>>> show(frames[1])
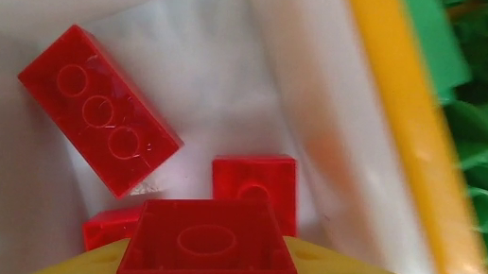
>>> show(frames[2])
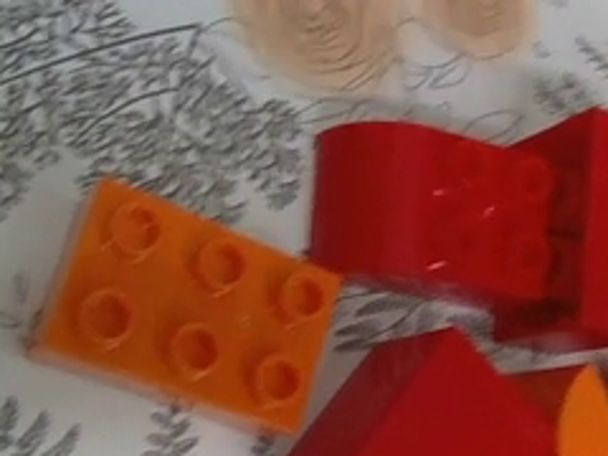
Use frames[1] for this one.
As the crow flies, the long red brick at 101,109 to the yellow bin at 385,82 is 10 centimeters.
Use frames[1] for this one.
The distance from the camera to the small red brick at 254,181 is 14 centimeters.
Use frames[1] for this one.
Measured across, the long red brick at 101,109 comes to 3 centimeters.
